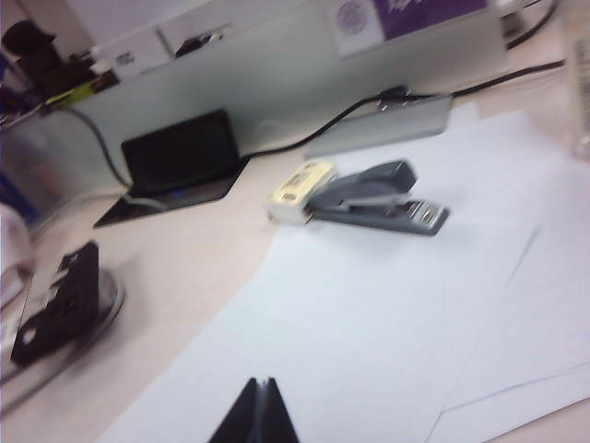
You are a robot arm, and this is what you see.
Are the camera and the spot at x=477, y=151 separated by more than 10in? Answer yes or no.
Yes
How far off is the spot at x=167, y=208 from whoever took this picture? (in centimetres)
62.7cm
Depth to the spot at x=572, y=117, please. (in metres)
0.333m
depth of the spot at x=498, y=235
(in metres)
0.312m
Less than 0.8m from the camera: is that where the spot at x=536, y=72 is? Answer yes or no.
Yes
